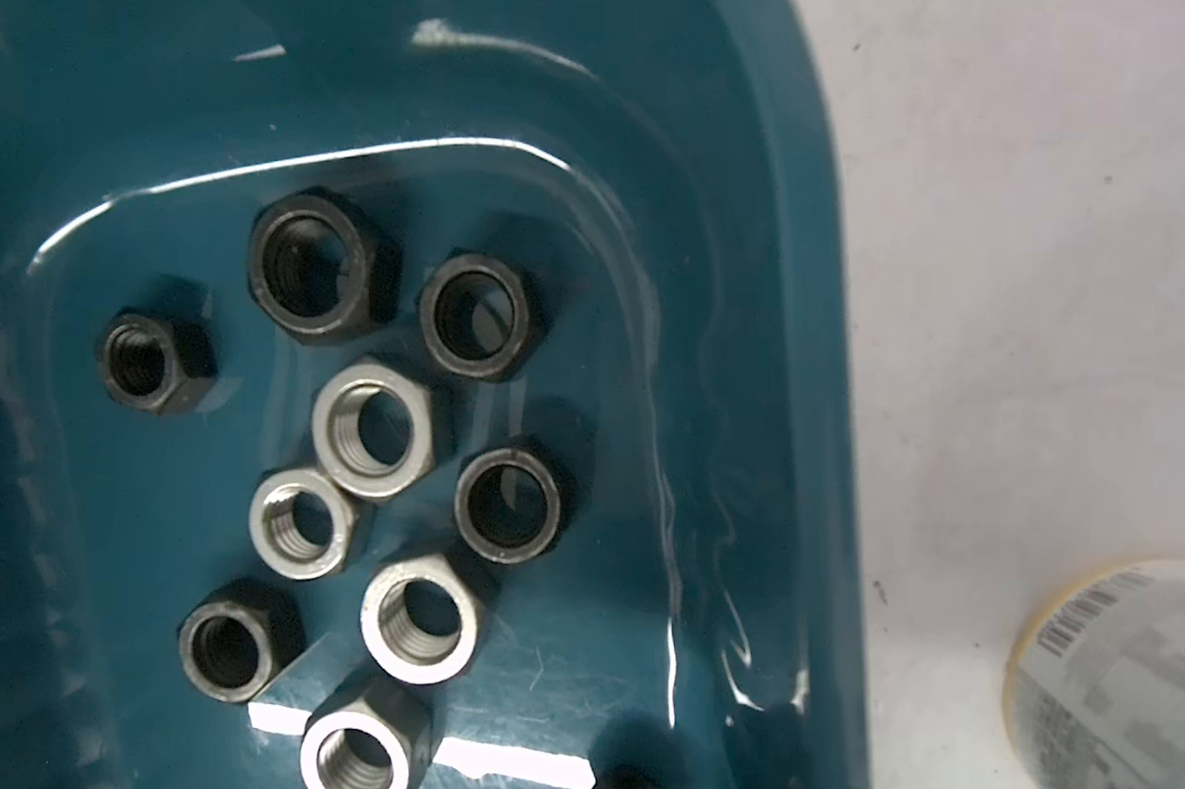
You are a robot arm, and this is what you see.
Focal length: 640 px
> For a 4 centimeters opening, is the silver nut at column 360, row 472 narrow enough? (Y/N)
Y
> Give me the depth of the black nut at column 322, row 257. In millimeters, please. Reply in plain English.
Seen from the camera, the black nut at column 322, row 257 lies at a depth of 119 millimeters.
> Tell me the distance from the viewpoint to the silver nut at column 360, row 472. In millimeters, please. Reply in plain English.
Seen from the camera, the silver nut at column 360, row 472 lies at a depth of 122 millimeters.
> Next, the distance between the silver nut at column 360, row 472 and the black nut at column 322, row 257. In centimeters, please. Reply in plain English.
A straight line from the silver nut at column 360, row 472 to the black nut at column 322, row 257 would be 3.8 centimeters long.
